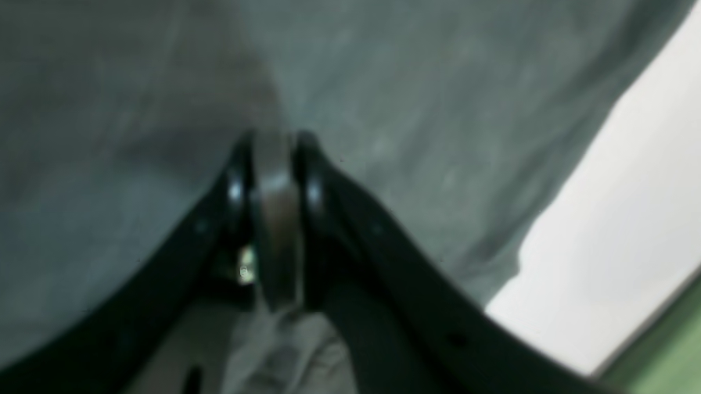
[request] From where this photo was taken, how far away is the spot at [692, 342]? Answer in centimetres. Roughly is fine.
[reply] approximately 25 cm
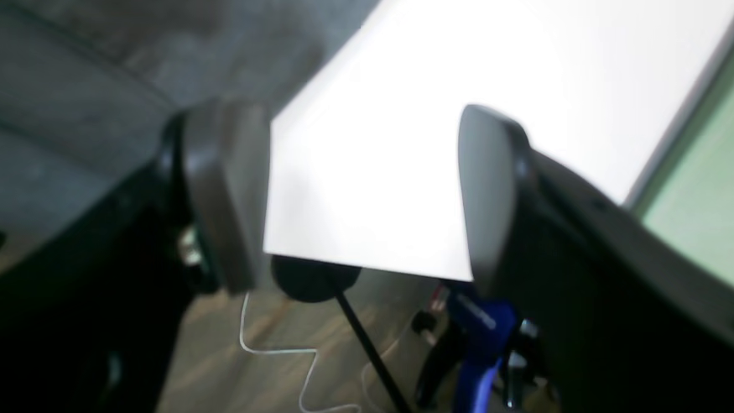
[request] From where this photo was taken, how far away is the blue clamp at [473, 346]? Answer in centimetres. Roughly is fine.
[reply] approximately 31 cm
